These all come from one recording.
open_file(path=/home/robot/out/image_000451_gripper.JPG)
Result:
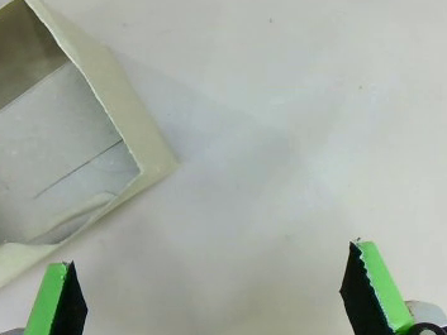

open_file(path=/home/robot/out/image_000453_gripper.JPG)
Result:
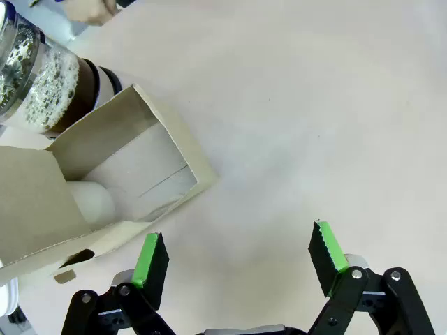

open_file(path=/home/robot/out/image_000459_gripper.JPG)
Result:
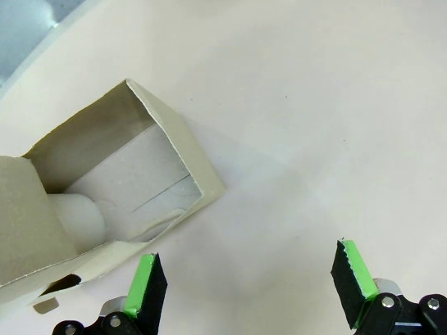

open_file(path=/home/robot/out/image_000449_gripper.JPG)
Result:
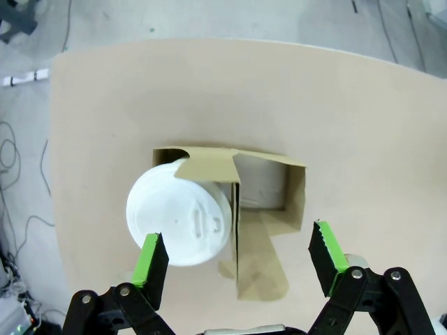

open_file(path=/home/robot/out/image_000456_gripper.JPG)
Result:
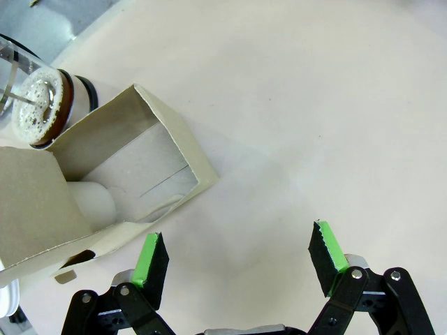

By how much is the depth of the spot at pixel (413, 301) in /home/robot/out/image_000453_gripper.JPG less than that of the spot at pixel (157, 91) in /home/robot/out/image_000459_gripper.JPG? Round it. 19 cm
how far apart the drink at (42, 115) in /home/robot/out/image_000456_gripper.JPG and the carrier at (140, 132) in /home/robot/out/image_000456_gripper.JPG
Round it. 10 cm
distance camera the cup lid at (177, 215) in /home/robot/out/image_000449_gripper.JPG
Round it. 19 cm
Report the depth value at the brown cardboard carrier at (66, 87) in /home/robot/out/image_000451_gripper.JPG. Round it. 24 cm
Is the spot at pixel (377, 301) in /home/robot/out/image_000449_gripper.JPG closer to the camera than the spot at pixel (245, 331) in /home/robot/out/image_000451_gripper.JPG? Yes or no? yes
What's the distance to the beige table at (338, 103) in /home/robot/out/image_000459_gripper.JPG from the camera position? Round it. 23 cm
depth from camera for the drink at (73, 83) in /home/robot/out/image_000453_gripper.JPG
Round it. 18 cm
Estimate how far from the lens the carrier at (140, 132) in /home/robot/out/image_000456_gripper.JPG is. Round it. 25 cm
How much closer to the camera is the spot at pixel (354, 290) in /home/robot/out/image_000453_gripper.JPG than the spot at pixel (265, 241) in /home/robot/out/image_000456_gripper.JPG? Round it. 15 cm
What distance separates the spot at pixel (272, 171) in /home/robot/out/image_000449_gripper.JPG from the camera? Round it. 37 cm
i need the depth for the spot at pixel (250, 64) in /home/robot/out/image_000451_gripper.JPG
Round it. 24 cm
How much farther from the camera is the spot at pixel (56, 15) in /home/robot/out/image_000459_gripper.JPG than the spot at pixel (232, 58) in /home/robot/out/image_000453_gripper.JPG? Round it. 114 cm
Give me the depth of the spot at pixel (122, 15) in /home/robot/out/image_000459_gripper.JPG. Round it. 28 cm
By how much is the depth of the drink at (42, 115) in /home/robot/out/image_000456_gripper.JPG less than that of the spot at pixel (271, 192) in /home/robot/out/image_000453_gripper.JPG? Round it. 6 cm
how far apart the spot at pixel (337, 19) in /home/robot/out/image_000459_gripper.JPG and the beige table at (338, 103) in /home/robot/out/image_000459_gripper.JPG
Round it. 8 cm
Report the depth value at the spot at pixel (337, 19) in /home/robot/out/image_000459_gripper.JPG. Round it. 24 cm
